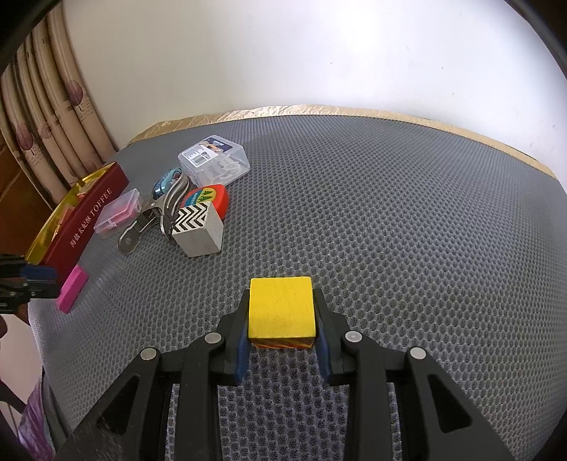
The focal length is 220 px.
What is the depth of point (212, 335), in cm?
7.7
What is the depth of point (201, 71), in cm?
37.5
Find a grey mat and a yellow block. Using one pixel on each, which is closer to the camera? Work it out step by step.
Grey mat: at (408, 231), depth ≈ 15.2 cm
Yellow block: at (281, 307), depth ≈ 9.7 cm
Depths: 9.7 < 15.2
Answer: yellow block
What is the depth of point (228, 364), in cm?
6.7
